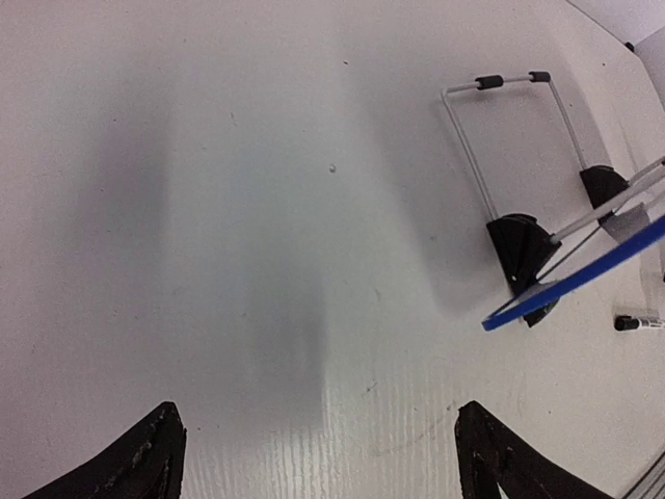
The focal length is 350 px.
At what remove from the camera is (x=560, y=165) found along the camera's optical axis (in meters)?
0.27

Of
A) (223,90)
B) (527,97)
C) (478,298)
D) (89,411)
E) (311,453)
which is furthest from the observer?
(527,97)

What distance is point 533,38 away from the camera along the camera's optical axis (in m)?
0.32

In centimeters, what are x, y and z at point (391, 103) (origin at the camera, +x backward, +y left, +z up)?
(-21.8, -4.4, 9.2)

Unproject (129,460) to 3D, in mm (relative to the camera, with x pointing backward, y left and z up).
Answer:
(-61, 43, -48)

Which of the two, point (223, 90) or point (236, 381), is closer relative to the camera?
point (236, 381)

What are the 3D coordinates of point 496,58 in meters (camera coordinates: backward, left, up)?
(-0.273, -0.161, 0.172)

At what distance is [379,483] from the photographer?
16.3 cm

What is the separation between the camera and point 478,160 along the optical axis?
23.1cm

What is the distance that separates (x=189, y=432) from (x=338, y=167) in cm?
15.9

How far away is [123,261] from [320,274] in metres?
0.10

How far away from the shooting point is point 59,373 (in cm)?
13.0

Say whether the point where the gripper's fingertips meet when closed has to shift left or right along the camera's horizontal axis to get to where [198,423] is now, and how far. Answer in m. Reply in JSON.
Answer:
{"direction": "left", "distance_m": 0.059}

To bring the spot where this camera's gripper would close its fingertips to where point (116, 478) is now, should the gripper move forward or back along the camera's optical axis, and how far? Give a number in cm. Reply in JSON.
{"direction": "back", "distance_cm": 3.9}

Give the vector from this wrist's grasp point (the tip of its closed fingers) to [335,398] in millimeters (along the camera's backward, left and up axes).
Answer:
(-74, -6, -27)

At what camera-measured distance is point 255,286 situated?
0.552ft

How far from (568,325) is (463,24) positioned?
0.924 feet

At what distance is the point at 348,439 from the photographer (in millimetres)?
165

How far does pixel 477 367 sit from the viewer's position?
0.20m

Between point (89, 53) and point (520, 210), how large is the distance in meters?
0.31

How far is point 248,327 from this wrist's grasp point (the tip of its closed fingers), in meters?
0.08

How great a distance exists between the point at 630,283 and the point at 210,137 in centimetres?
40.8

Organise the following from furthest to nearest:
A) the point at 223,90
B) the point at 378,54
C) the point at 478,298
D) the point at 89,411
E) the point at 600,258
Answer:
the point at 378,54, the point at 478,298, the point at 223,90, the point at 89,411, the point at 600,258

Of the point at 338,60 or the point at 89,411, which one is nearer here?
the point at 89,411

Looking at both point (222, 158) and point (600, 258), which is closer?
point (600, 258)

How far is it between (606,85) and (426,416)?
514 mm

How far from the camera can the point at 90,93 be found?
16.1 centimetres
